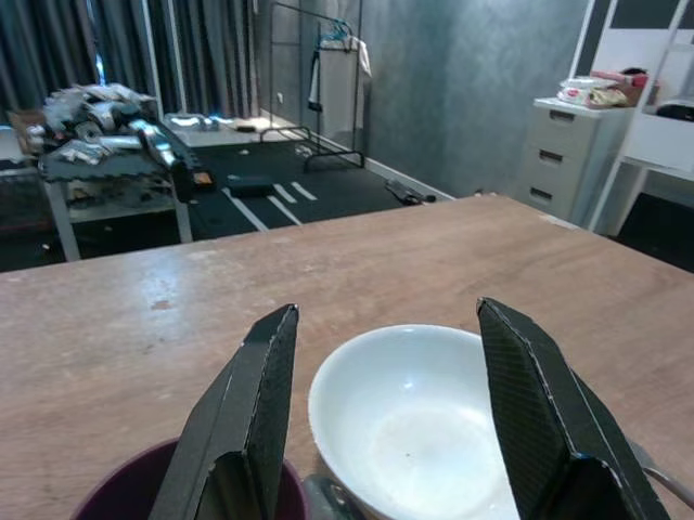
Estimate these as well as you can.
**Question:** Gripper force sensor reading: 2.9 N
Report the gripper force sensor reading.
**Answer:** 2.9 N

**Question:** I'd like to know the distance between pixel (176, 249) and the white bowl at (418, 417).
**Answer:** About 0.352 meters apart.

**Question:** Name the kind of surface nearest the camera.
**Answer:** a wooden tabletop

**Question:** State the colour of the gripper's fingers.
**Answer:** black

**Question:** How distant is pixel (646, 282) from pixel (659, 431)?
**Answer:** About 0.257 meters.

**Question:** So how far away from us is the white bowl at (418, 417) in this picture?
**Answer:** That's 0.292 meters.

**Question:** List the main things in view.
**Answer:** bowl, cup, table, drawer cabinet, clothes rack, curtains

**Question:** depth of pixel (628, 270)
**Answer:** Depth: 0.531 meters.

